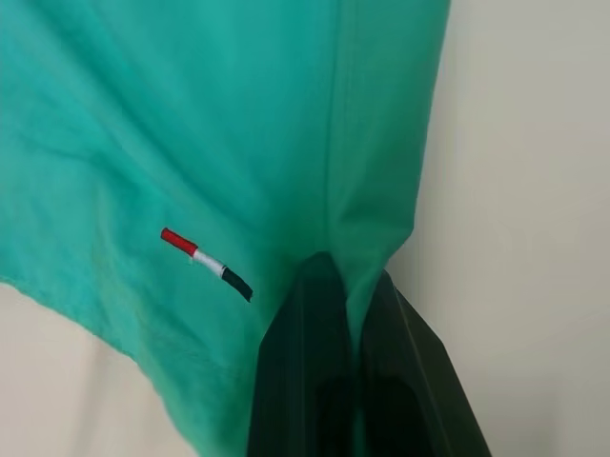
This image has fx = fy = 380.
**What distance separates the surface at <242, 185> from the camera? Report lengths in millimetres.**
94

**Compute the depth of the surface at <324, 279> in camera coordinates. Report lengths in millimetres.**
71

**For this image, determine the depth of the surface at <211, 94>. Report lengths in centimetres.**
9.6

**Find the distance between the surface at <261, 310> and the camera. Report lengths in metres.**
0.094

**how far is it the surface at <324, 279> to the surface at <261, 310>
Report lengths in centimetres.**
2.9

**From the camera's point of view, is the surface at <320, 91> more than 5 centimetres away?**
yes

